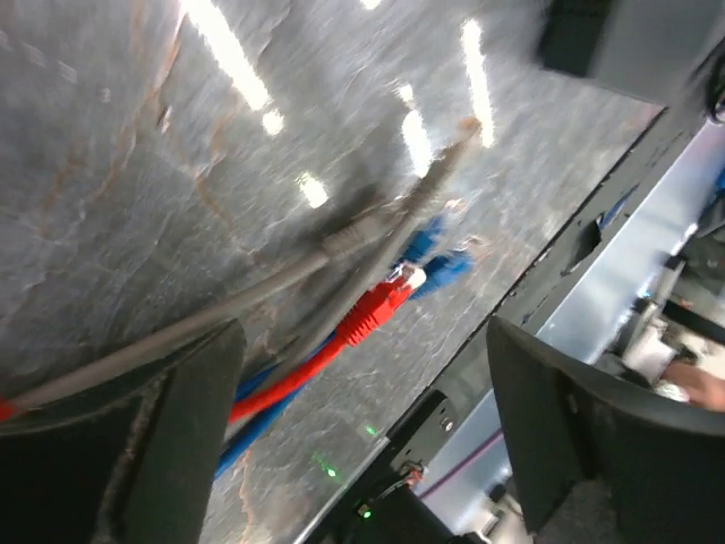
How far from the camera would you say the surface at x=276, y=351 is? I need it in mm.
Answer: ~184 mm.
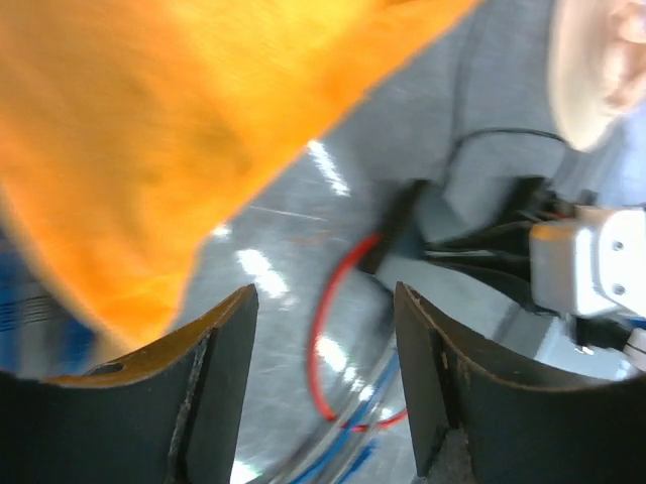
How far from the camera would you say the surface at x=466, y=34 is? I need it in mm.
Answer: ~399 mm.
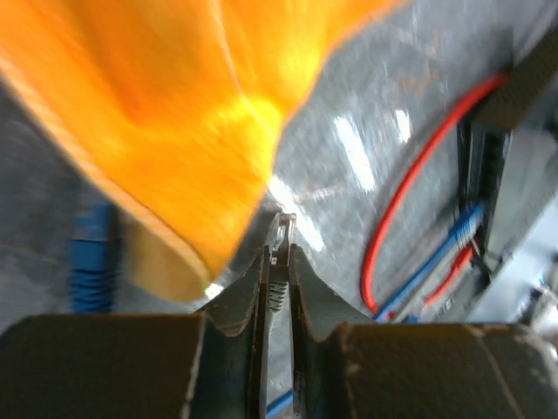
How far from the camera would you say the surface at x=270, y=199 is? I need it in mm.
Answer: ~148 mm.
